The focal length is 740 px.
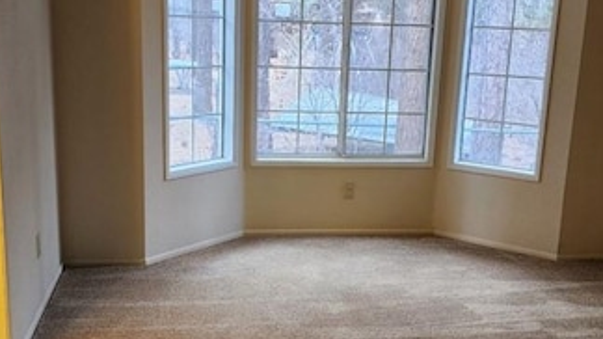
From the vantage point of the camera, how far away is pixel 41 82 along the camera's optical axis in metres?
3.58

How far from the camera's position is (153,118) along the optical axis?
4.11 m

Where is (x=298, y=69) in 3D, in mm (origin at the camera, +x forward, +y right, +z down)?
(4719, -15, -628)

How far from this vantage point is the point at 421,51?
479 cm

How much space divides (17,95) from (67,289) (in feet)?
3.85

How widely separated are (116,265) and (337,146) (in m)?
1.63

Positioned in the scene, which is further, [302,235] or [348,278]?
[302,235]

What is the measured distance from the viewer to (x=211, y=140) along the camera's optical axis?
15.0 ft

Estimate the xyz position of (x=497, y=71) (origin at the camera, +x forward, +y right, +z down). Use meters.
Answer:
(4.60, 1.23, -0.61)

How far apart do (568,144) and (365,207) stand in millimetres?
1364

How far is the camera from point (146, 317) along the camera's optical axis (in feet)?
11.3

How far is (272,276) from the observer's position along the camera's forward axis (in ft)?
13.3

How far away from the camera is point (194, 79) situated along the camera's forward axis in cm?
434

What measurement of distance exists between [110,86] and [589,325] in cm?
272

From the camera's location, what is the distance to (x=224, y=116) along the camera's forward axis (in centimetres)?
459

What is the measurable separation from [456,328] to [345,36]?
209 centimetres

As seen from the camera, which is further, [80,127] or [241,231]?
[241,231]

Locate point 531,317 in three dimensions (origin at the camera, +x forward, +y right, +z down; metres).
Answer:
(3.56, 1.13, 0.73)

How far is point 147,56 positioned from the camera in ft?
13.2

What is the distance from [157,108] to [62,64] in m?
0.54

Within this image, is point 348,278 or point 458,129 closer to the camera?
point 348,278
